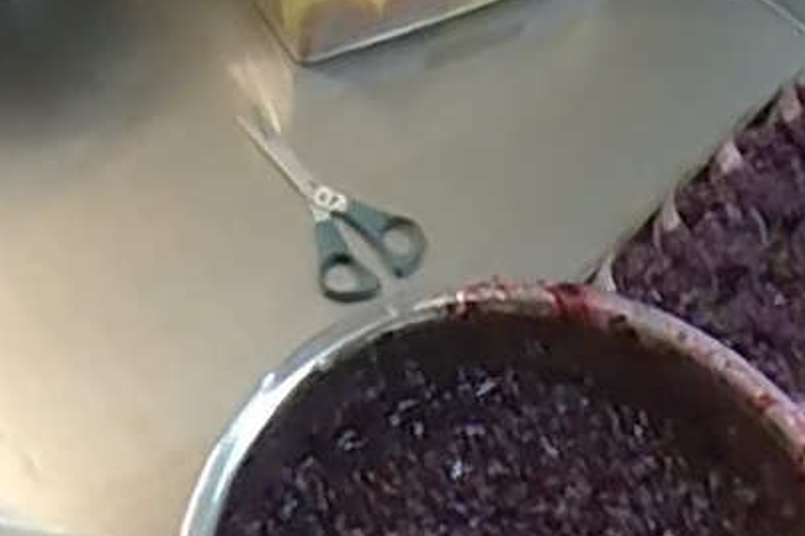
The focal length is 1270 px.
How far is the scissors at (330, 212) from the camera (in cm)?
76.2
